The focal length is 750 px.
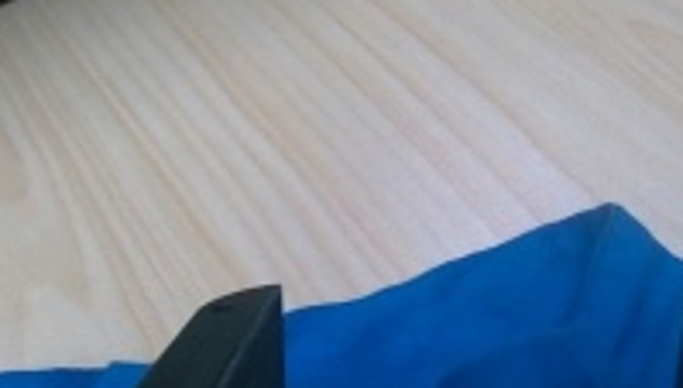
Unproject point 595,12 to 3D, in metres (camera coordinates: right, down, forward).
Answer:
(0.073, -0.052, 0.216)

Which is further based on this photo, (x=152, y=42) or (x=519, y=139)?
(x=152, y=42)

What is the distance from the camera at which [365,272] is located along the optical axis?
16.8 cm

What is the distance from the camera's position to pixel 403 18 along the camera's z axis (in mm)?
224

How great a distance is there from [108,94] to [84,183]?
32 millimetres

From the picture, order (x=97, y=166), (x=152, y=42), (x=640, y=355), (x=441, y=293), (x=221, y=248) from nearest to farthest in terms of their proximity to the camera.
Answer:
(x=640, y=355) < (x=441, y=293) < (x=221, y=248) < (x=97, y=166) < (x=152, y=42)

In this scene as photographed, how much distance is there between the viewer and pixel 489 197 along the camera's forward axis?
17.7 cm

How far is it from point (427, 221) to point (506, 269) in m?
0.024

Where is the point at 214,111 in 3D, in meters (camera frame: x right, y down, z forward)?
(-0.033, -0.022, 0.208)

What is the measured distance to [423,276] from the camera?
0.162 metres

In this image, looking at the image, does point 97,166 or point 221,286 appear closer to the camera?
point 221,286

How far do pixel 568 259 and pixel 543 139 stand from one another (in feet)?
0.136

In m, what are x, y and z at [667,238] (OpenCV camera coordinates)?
(0.074, 0.010, 0.163)

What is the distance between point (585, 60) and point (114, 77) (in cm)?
13.2

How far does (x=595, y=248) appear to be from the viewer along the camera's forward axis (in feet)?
0.501

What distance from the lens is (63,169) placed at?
202mm

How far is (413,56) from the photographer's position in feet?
0.697

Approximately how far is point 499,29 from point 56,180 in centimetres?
12.7

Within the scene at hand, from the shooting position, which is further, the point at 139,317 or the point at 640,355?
the point at 139,317

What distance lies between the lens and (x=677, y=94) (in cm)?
19.1

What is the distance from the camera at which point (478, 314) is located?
0.499 feet

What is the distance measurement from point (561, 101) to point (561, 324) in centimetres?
7.1

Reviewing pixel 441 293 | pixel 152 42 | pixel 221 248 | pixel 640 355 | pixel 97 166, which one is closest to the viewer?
pixel 640 355
